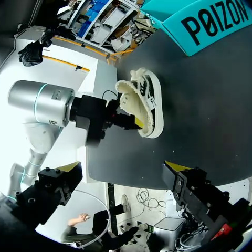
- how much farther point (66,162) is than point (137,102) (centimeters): 101
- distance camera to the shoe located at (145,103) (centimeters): 29
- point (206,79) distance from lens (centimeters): 22
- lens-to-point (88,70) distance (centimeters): 140
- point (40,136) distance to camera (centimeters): 23
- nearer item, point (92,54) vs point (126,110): point (126,110)
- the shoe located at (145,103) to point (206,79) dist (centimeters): 19
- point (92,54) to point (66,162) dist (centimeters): 213
